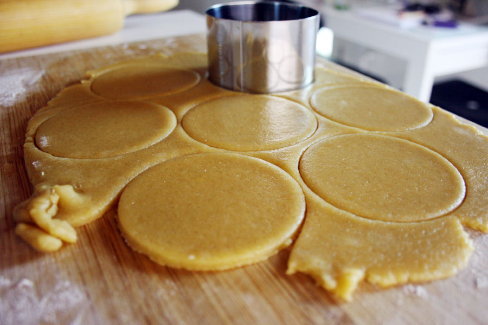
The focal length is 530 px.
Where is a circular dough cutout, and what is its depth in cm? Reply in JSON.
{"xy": [210, 211], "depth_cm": 21.3}
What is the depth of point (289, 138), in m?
0.250
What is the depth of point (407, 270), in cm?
19.7
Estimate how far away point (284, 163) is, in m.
0.237
